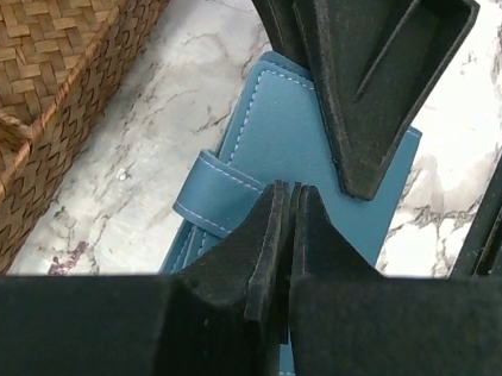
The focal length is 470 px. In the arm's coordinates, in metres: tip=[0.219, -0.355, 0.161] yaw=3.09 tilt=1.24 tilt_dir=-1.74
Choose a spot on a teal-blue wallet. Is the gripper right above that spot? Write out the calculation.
Teal-blue wallet: at (275, 141)
Where the gripper would land: (222, 246)
Error right in the picture ≈ -0.005 m (measured parallel to the ground, though from here the point appears right of the landing spot)
Error up in the picture ≈ 0.019 m
Picture right, in the arm's axes = (cos(yaw), sin(yaw)) = (cos(3.09), sin(3.09)) = (-0.999, 0.052)
Picture up, in the arm's axes = (-sin(yaw), cos(yaw)) = (-0.052, -0.999)
Move = error right · picture right + error up · picture up = -0.005 · (-0.999, 0.052) + 0.019 · (-0.052, -0.999) = (0.004, -0.019) m
New position = tip + move = (0.219, -0.355) + (0.004, -0.019) = (0.223, -0.374) m
Distance to move = √(0.004² + (-0.019)²) = 0.019 m
Lined up (within 0.02 m)? 0.019 < 0.02, so yes
